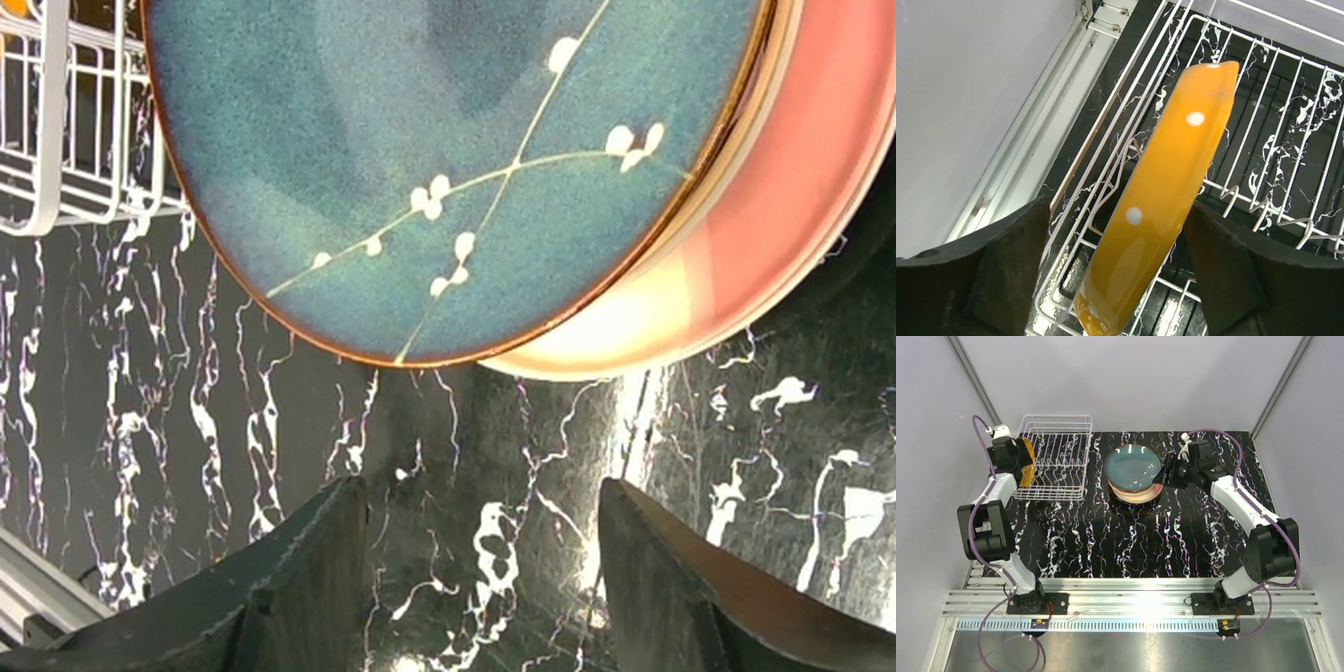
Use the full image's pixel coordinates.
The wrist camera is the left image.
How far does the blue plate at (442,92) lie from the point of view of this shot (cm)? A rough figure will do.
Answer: That's 23 cm.
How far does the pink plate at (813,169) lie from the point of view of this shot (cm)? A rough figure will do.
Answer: That's 21 cm.
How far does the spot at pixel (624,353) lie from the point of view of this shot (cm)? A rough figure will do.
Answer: That's 25 cm.
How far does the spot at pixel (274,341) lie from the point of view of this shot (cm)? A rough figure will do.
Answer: That's 43 cm.
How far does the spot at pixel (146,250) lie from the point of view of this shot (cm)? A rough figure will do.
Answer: That's 50 cm.
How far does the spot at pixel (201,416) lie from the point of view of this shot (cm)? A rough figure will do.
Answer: That's 48 cm.
